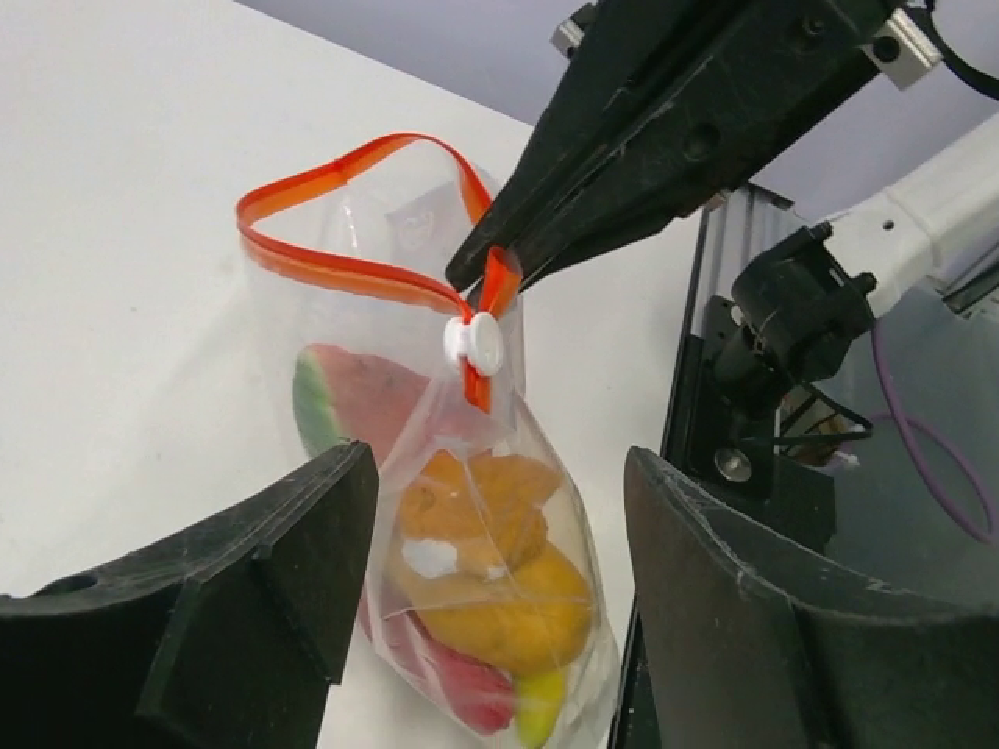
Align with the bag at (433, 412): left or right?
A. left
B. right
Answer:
A
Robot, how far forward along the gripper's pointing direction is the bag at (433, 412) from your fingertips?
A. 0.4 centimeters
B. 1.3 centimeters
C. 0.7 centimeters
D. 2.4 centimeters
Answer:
D
